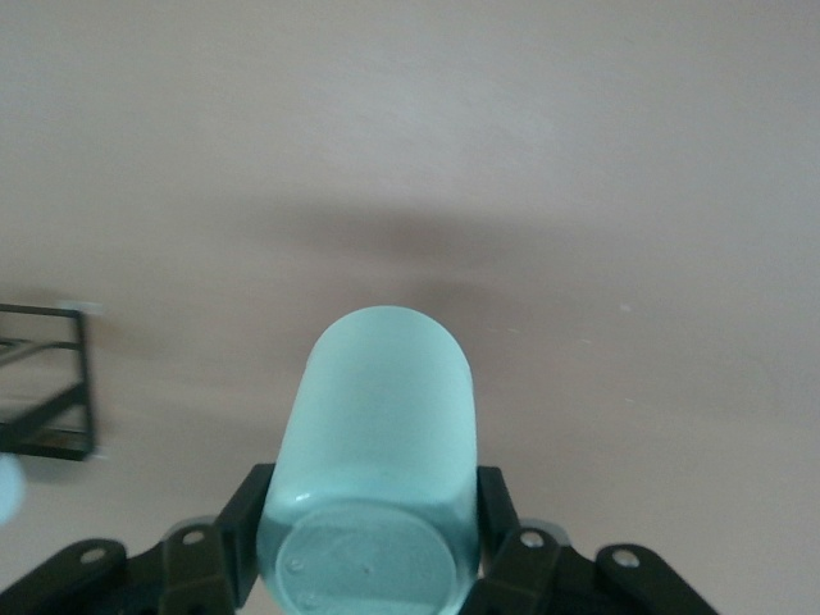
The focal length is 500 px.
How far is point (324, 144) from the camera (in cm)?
35.7
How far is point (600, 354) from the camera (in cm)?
39.8
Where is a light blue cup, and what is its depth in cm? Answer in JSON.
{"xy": [368, 525], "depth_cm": 11.9}
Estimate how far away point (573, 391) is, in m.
0.407
